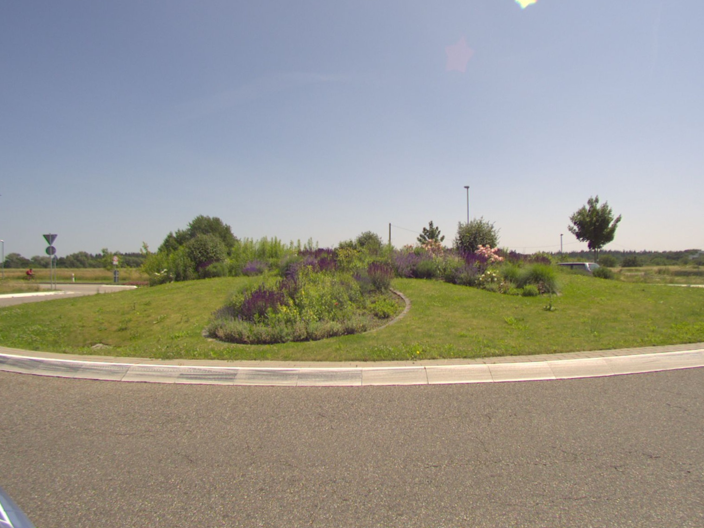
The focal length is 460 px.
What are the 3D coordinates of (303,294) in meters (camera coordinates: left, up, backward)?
(0.90, -0.56, -8.74)

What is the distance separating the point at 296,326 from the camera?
746cm

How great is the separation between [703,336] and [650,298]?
447 cm

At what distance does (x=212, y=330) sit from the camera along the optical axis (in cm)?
779

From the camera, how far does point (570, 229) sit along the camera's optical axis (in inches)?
1568

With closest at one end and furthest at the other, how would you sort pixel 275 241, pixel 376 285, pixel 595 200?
pixel 376 285 → pixel 275 241 → pixel 595 200

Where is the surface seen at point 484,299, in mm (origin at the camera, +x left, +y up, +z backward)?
(-2952, -771, -10234)

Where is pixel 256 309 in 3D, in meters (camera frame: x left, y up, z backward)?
(1.71, -0.79, -8.28)

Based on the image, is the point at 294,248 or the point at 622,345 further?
the point at 294,248

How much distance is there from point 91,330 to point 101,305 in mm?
3217

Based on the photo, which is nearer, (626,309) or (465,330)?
(465,330)

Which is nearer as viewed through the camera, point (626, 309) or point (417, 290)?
point (626, 309)

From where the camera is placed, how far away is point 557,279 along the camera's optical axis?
1133cm

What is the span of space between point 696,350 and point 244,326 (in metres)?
6.54

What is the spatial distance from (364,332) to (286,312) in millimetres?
1384

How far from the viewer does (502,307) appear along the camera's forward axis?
9.56 meters

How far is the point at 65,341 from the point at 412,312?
689 cm

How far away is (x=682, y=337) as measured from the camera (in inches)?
270

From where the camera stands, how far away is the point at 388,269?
1138cm

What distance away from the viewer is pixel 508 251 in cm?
1877

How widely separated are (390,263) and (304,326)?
20.9 feet

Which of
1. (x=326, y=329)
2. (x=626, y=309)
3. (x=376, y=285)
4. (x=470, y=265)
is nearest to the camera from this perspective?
(x=326, y=329)

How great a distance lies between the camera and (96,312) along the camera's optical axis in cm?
1144
